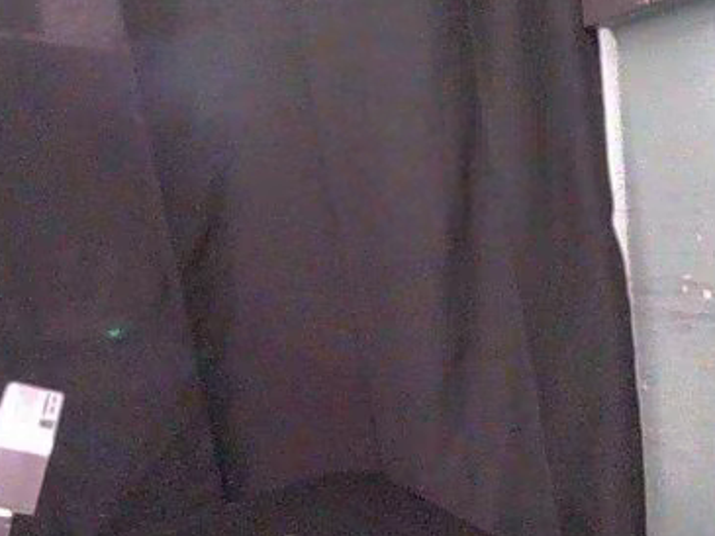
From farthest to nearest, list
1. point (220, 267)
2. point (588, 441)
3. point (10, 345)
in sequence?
point (588, 441) → point (220, 267) → point (10, 345)

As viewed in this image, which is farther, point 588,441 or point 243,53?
point 588,441

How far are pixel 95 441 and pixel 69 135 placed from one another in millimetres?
296

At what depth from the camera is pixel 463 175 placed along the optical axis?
843 millimetres

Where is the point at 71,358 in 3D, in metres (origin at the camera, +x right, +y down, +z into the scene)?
(-0.276, 0.088, 0.727)

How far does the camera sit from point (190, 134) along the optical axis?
0.752m

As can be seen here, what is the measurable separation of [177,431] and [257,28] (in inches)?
16.15

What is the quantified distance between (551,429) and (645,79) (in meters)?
0.397

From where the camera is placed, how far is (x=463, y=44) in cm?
82.4

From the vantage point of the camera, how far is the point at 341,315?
32.65 inches

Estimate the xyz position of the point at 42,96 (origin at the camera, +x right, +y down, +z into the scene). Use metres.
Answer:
(-0.287, -0.155, 0.698)

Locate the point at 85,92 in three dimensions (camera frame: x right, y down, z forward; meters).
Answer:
(-0.252, -0.161, 0.712)

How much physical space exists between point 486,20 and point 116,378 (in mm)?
524

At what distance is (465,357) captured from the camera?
874 millimetres

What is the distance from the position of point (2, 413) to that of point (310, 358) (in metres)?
0.535

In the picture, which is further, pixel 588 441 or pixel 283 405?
pixel 588 441

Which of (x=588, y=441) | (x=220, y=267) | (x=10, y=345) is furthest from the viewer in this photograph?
(x=588, y=441)

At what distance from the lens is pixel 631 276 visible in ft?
2.881

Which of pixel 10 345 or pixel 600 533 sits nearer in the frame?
pixel 10 345

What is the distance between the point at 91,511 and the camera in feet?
2.456

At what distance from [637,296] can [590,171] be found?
0.153m

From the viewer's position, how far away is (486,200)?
848mm

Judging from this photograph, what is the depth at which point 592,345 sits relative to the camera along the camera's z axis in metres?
0.874
